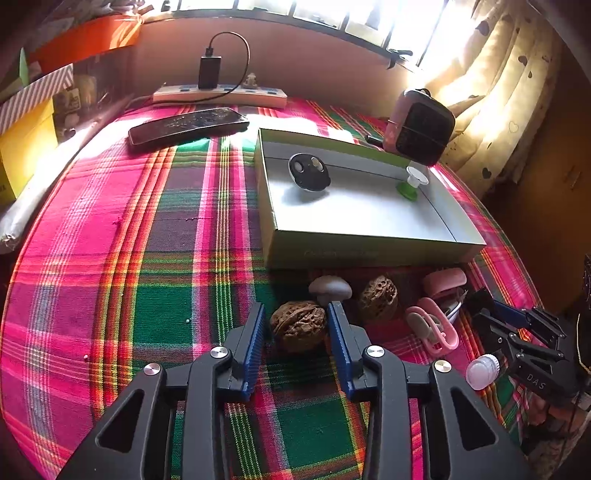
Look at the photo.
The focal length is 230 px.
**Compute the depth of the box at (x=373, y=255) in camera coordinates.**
0.155 meters.

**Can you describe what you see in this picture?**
Your open black gripper with blue-edged fingers is near two walnuts on a plaid-covered table, with a shallow open box, a phone, a power strip, a pink cable and other small items around, and a window and curtain behind.

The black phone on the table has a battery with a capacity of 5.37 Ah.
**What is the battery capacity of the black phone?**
The phone's battery capacity is 5.37 Ah.

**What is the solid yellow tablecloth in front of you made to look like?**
The tablecloth isn't solid yellow; it has a plaid pattern of pink, red, green and other colours.

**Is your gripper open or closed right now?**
It is open.

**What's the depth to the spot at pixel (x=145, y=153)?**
Its depth is about 0.196 meters.

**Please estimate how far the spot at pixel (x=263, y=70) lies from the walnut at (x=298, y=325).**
0.576 meters or so.

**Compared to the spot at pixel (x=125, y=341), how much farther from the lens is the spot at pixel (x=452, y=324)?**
0.064 meters.

